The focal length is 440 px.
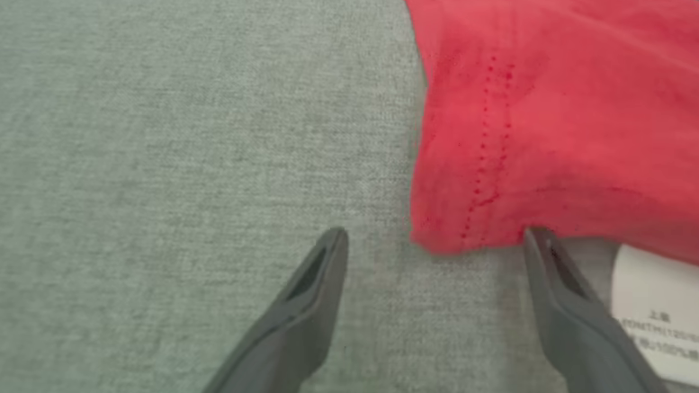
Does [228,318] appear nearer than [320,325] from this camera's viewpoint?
No

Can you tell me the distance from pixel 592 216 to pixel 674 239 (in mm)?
23

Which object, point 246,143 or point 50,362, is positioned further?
point 246,143

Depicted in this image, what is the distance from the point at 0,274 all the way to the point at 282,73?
97mm

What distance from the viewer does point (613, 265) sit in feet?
0.353

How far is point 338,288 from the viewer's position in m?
0.095

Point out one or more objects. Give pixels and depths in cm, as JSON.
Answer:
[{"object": "white care label", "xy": [665, 318], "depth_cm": 9.7}]

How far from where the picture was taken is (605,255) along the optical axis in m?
0.110

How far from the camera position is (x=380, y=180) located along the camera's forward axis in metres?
0.127

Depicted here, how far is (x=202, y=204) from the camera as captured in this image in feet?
0.411

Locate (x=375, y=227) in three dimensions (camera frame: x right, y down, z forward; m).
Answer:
(0.007, 0.009, 0.118)

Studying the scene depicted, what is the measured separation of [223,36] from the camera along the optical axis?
0.175 meters

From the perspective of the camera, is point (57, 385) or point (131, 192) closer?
point (57, 385)

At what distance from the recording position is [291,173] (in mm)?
131

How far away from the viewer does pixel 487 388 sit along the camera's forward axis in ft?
0.301

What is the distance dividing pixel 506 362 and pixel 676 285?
5.5 centimetres

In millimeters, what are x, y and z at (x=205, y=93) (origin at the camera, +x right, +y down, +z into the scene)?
(-45, -33, 153)

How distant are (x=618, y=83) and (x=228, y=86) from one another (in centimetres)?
12.8
